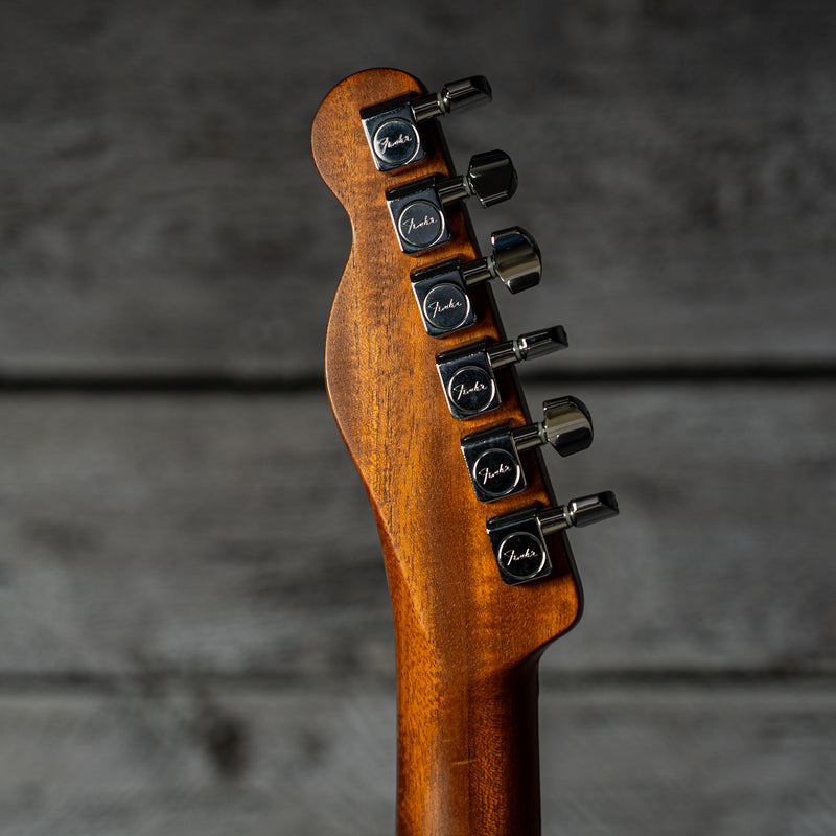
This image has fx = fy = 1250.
3D dist the tuning machine located at <443, 192> to the guitar headstock located at <445, 384>: 5.5 centimeters
d(point <474, 437>, point <517, 515>): 2.6 centimeters
point <517, 515> camera depth: 36.0 centimeters
